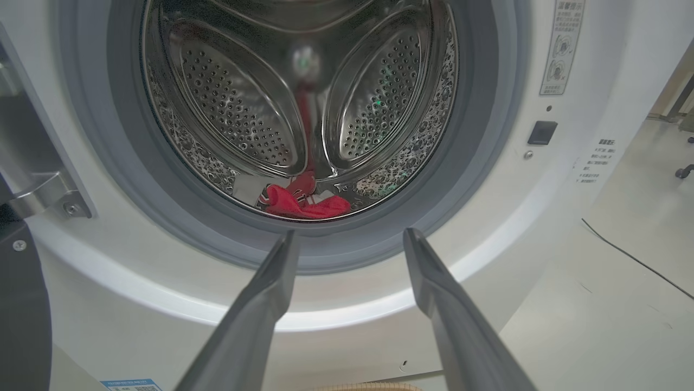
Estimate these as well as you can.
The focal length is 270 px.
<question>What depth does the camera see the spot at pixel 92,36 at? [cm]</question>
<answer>12.8 cm</answer>
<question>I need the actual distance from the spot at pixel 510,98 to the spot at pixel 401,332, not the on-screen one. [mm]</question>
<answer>276 mm</answer>
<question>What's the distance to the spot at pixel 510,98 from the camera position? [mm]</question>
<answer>198 mm</answer>
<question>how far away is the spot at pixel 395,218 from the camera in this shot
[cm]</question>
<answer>26.1 cm</answer>
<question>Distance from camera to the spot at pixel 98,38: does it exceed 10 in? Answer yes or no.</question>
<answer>no</answer>
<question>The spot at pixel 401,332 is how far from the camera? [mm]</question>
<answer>328 mm</answer>
